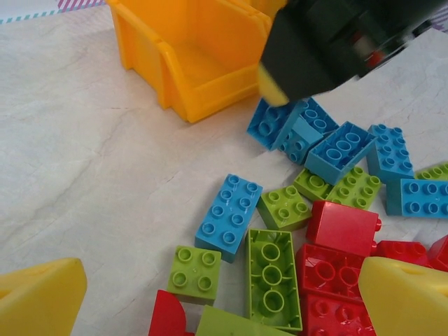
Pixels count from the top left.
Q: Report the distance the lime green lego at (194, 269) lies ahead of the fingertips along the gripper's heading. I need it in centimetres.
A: 6.5 centimetres
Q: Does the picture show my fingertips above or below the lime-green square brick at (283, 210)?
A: below
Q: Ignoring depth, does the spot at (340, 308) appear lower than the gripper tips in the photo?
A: yes
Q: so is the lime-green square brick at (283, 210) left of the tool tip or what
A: no
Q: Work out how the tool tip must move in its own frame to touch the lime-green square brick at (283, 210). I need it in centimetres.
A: 4.9 centimetres right / 4.9 centimetres down / 10.8 centimetres forward
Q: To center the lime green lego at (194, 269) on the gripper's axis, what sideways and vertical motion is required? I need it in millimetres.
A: 17 millimetres left / 66 millimetres down
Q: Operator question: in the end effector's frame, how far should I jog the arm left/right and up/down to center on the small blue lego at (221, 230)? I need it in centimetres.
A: 0.1 centimetres right / 5.6 centimetres down
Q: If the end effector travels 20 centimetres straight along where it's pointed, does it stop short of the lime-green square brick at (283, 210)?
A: no
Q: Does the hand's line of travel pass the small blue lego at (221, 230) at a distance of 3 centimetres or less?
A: no
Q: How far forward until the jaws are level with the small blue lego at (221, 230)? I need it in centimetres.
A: 9.2 centimetres
